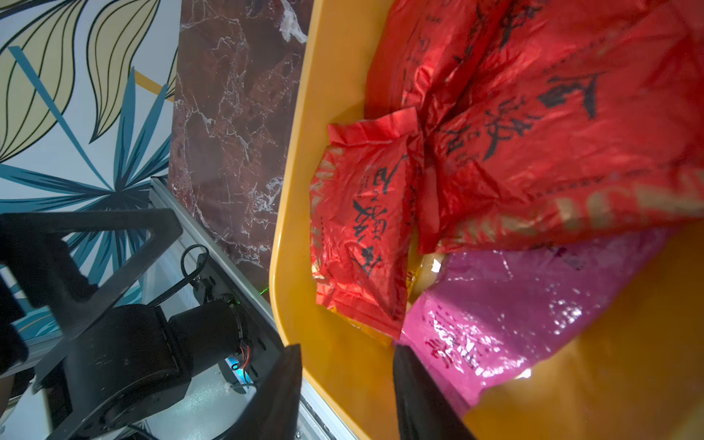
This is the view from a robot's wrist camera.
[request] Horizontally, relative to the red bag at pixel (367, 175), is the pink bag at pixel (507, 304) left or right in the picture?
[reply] right
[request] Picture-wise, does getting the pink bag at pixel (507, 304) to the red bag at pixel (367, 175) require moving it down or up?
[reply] up
